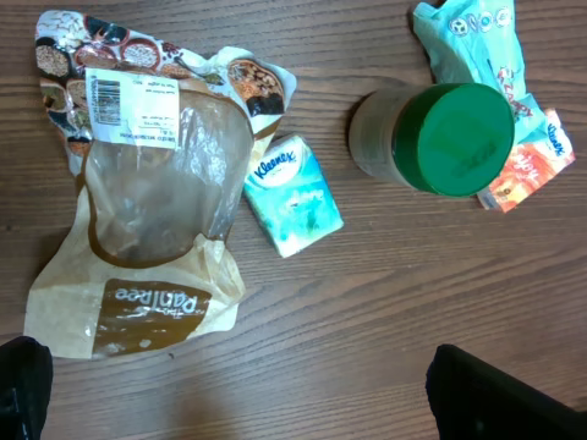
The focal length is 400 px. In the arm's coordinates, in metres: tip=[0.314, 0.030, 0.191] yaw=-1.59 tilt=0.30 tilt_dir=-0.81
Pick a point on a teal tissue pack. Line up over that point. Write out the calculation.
Teal tissue pack: at (287, 191)
Going straight down, the gripper lands at: (180, 212)
Offset right in the image ~ 0.075 m
Offset up in the image ~ 0.008 m
Image right, in the arm's axes = (cos(yaw), sin(yaw)) = (cos(-1.59), sin(-1.59)) = (-0.019, -1.000)
Image up, in the arm's axes = (-sin(yaw), cos(yaw)) = (1.000, -0.019)
Move = offset right * image right + offset up * image up = 0.075 * (-0.019, -1.000) + 0.008 * (1.000, -0.019) = (0.007, -0.075) m
Goal = tip + move = (0.314, 0.030) + (0.007, -0.075) = (0.321, -0.045) m
Distance to move = sqrt(0.007**2 + (-0.075)**2) = 0.075 m
Already lined up (within 0.02 m)? 0.075 >= 0.02, so no
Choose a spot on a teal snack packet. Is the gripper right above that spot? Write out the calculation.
Teal snack packet: at (464, 29)
Going straight down, the gripper lands at: (180, 212)
Offset right in the image ~ 0.199 m
Offset up in the image ~ 0.119 m
Image right, in the arm's axes = (cos(yaw), sin(yaw)) = (cos(-1.59), sin(-1.59)) = (-0.019, -1.000)
Image up, in the arm's axes = (-sin(yaw), cos(yaw)) = (1.000, -0.019)
Move = offset right * image right + offset up * image up = 0.199 * (-0.019, -1.000) + 0.119 * (1.000, -0.019) = (0.115, -0.201) m
Goal = tip + move = (0.314, 0.030) + (0.115, -0.201) = (0.429, -0.171) m
Distance to move = sqrt(0.115**2 + (-0.201)**2) = 0.232 m
Lined up (within 0.02 m)? 0.232 >= 0.02, so no
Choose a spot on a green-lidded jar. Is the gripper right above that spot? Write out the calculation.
Green-lidded jar: at (432, 135)
Going straight down, the gripper lands at: (180, 212)
Offset right in the image ~ 0.140 m
Offset up in the image ~ 0.049 m
Image right, in the arm's axes = (cos(yaw), sin(yaw)) = (cos(-1.59), sin(-1.59)) = (-0.019, -1.000)
Image up, in the arm's axes = (-sin(yaw), cos(yaw)) = (1.000, -0.019)
Move = offset right * image right + offset up * image up = 0.140 * (-0.019, -1.000) + 0.049 * (1.000, -0.019) = (0.046, -0.141) m
Goal = tip + move = (0.314, 0.030) + (0.046, -0.141) = (0.360, -0.111) m
Distance to move = sqrt(0.046**2 + (-0.141)**2) = 0.148 m
Lined up (within 0.02 m)? 0.148 >= 0.02, so no
